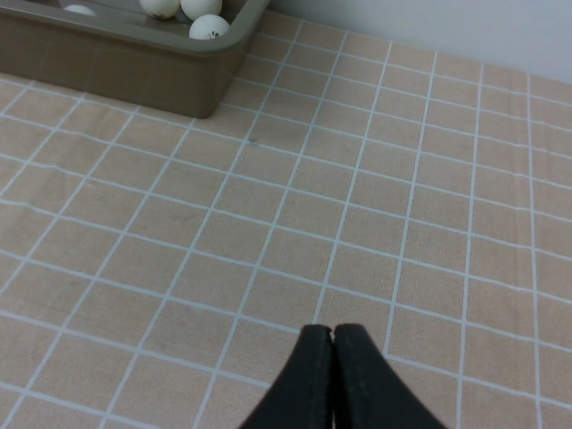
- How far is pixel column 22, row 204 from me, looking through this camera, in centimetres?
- Close to 39.6cm.
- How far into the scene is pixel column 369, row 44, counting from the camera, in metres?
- About 0.564m.
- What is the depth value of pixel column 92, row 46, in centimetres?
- Its depth is about 41.8cm.
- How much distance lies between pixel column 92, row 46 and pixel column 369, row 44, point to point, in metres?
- 0.278m or so.
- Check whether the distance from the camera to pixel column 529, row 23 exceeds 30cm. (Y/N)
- Y.
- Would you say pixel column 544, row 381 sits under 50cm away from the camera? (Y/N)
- Y.
